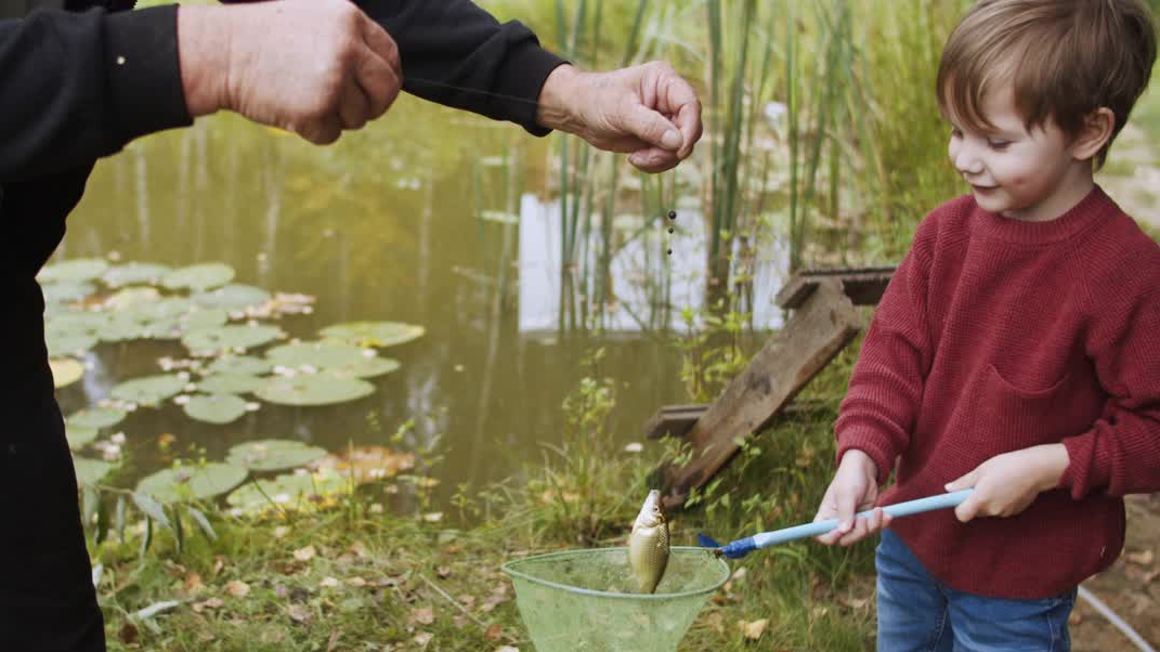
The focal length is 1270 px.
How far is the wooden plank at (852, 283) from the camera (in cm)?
255.1
